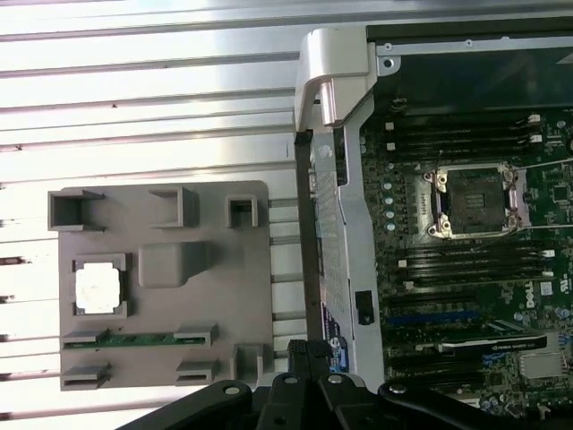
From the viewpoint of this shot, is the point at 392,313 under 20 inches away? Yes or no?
Yes
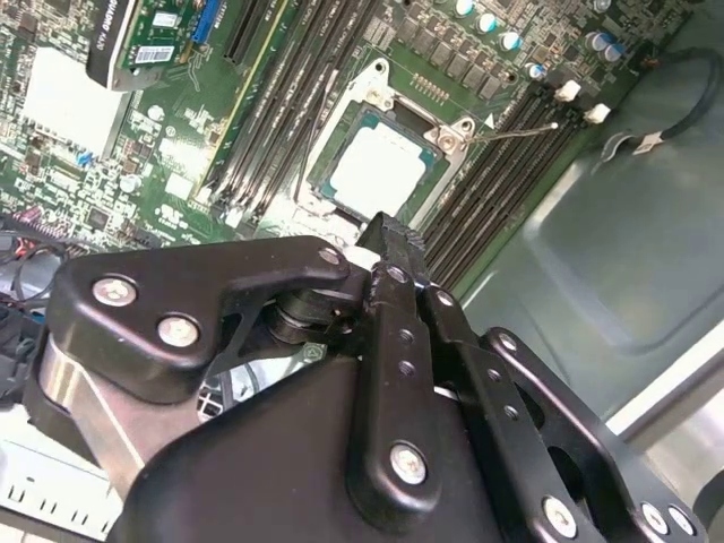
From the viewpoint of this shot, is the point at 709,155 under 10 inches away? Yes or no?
Yes
